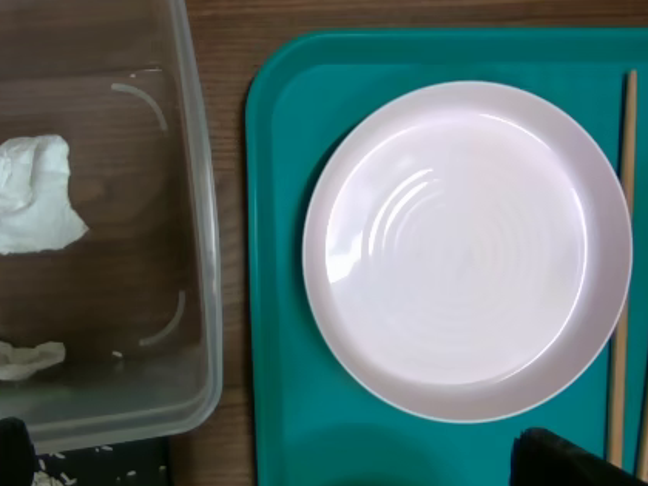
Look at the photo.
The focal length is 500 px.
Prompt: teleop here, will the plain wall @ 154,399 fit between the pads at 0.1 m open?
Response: No plain wall in this image.

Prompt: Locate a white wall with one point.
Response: Not visible.

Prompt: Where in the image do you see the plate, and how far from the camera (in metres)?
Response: 466,246, 0.291 m

